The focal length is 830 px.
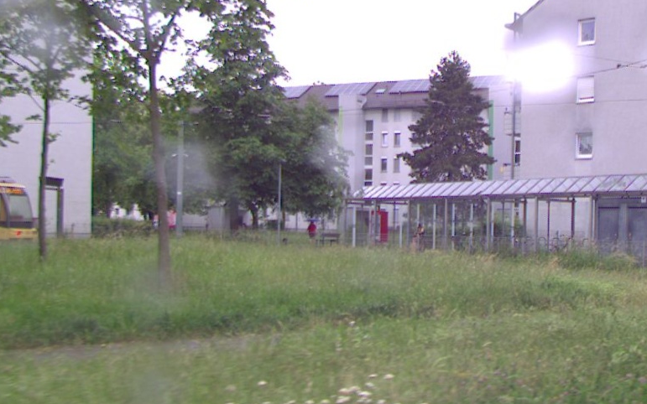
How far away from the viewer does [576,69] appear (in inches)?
1534

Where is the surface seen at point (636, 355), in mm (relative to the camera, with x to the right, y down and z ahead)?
(2300, 1088, 5865)

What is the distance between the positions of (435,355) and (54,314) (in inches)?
226

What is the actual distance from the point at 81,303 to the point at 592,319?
6.39 meters

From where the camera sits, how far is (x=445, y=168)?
71.1 m

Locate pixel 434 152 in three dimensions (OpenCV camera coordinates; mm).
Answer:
(9911, -4210, 72976)

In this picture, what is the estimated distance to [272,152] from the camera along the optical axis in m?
43.8

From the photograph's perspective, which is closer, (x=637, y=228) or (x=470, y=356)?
(x=470, y=356)

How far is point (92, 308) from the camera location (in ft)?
36.5

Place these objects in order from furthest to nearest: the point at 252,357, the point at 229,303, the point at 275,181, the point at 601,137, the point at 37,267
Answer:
the point at 275,181, the point at 601,137, the point at 37,267, the point at 229,303, the point at 252,357

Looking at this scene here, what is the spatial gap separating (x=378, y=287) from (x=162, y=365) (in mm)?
7439

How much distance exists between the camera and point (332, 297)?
498 inches

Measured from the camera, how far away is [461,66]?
74602 mm

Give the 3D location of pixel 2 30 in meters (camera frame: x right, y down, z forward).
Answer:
(-7.27, -3.77, 20.30)

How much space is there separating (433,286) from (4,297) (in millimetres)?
6372

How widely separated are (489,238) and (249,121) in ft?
58.6

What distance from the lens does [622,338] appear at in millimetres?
7244

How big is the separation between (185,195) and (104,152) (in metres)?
31.1

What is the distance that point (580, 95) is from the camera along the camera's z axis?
38.9m

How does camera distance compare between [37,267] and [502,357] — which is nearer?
[502,357]

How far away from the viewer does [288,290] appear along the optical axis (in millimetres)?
13401

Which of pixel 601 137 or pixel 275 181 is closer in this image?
pixel 601 137

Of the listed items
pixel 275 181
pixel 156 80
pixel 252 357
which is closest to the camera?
pixel 252 357
